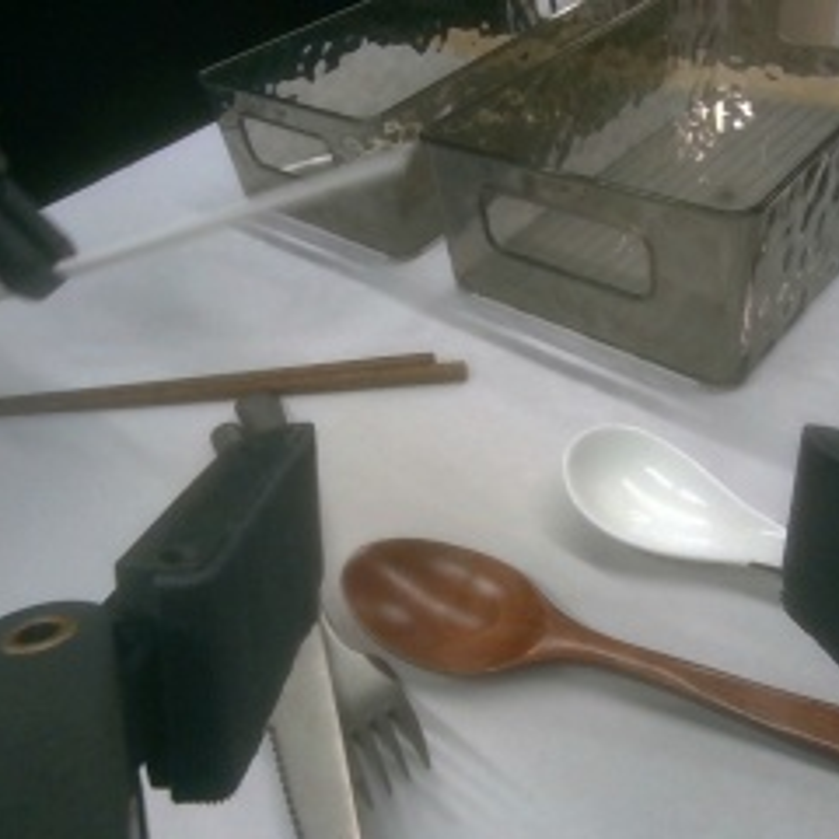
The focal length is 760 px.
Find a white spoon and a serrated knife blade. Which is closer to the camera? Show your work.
White spoon: pixel (651, 498), depth: about 24.6 cm
Serrated knife blade: pixel (309, 739), depth: about 19.9 cm
Comparison: 19.9 < 24.6
Answer: serrated knife blade
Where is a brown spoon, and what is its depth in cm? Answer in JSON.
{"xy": [445, 603], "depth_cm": 22.2}
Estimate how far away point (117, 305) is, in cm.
40.9
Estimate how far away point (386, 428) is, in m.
0.307
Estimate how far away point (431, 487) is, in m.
0.280
